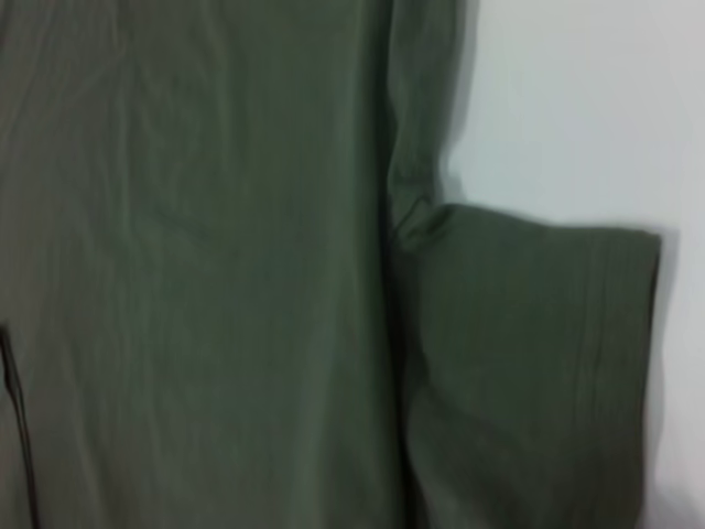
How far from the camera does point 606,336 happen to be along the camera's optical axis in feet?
0.673

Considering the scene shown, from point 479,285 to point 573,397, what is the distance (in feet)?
0.164

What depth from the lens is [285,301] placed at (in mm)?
299

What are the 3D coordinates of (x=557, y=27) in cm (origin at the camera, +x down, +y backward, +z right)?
(-8.5, -24.0, 7.1)

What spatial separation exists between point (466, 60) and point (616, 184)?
0.083 meters

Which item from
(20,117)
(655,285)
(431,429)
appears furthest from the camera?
(20,117)

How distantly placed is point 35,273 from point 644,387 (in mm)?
407

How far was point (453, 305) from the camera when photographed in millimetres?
242

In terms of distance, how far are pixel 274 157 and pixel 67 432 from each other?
21.1cm

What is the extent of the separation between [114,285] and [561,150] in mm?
276

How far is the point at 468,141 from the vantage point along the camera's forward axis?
254mm

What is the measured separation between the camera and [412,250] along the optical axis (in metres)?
0.257

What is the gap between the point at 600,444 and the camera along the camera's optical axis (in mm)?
201

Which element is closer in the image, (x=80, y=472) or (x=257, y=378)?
(x=257, y=378)

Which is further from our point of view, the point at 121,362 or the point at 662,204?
the point at 121,362

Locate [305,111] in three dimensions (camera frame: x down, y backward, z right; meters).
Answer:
(-0.073, -0.317, -0.025)

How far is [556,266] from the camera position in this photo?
0.720 feet

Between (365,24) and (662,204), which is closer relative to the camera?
(662,204)

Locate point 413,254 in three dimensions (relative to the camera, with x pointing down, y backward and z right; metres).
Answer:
(-0.005, -0.256, 0.021)

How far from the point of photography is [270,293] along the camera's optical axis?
1.007 feet

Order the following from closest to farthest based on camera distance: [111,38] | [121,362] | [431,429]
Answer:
[431,429] < [121,362] < [111,38]

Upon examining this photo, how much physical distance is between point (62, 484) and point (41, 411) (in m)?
0.055

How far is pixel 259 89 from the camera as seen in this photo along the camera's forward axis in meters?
0.344
